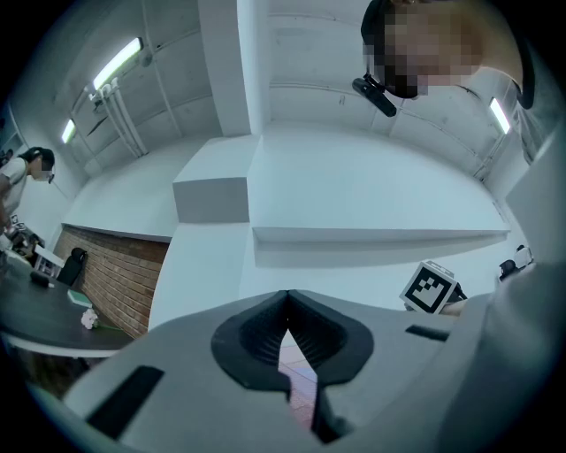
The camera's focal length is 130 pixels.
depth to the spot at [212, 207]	0.595 meters
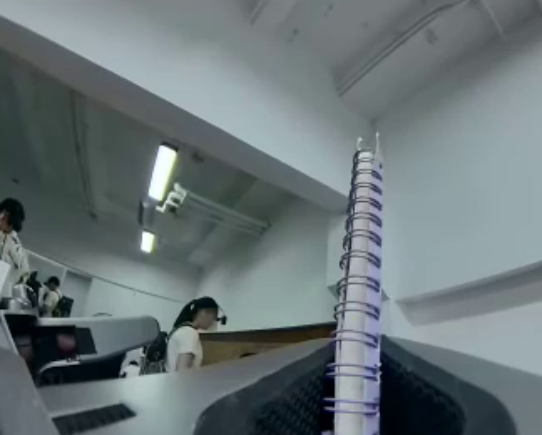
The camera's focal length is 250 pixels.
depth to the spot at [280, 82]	1.715 meters
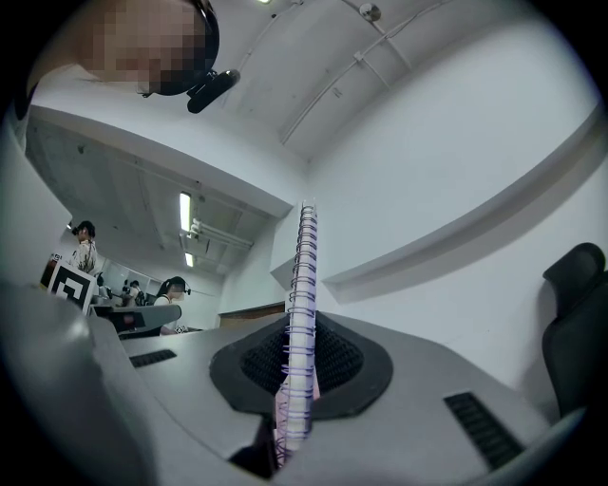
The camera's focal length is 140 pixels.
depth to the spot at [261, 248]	2.496 meters
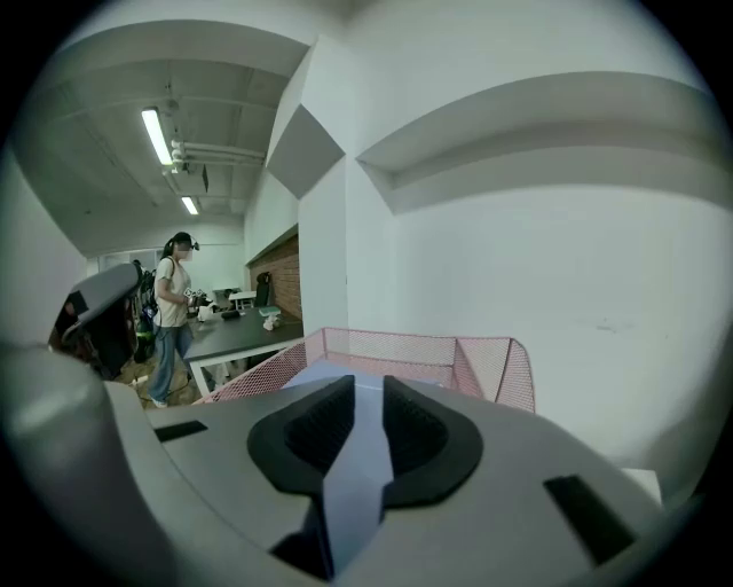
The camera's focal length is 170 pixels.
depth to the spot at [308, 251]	0.677 meters
